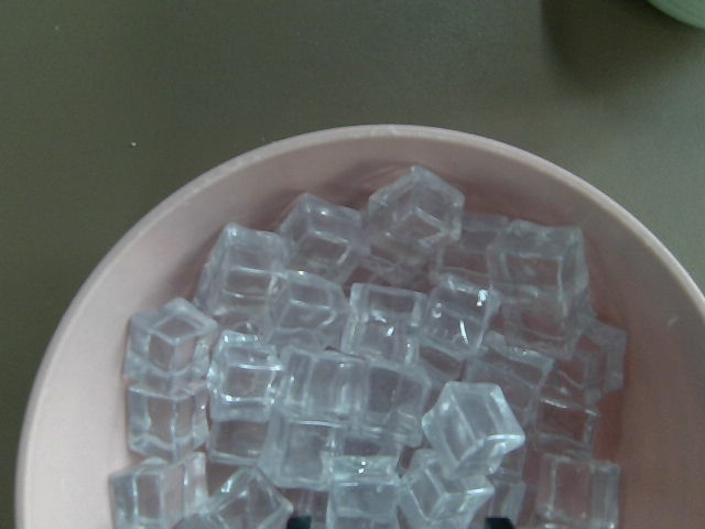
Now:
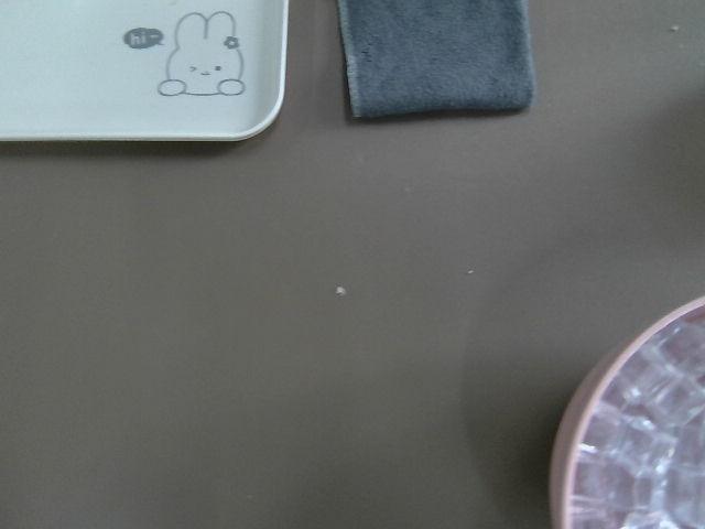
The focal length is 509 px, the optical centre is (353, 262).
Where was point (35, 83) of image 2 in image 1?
out of view
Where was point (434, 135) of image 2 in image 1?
out of view
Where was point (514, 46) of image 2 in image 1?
out of view
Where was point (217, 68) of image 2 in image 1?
out of view
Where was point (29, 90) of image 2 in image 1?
out of view
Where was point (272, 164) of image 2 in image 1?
out of view
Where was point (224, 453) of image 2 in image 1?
out of view
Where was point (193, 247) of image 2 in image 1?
out of view
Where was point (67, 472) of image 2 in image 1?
out of view
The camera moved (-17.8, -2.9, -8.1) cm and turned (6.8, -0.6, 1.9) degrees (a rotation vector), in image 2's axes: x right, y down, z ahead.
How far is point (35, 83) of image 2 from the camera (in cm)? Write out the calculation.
Same point in image 1: out of view, so can't triangulate
Estimated depth ≈ 35.7 cm
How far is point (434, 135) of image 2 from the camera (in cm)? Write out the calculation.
Same point in image 1: out of view, so can't triangulate
Estimated depth ≈ 34.2 cm
